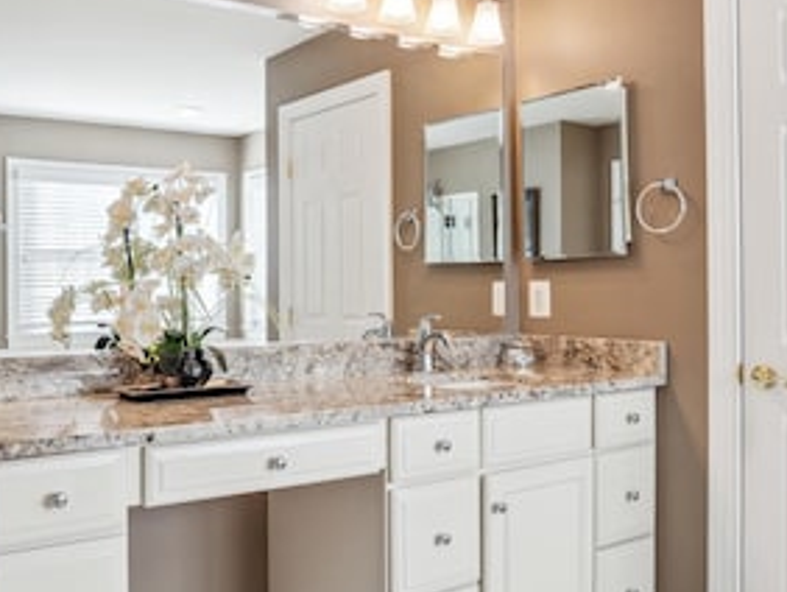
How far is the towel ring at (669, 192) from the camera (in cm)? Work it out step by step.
Edge pixels: (661, 178), (661, 237)
True size ≈ 18.0 cm
Size in the image = 237 - 178 = 59 px
Focal length ≈ 840 px
Depth = focal length × true size / size in the image = 840 × 18.0 / 59 = 256.3 cm
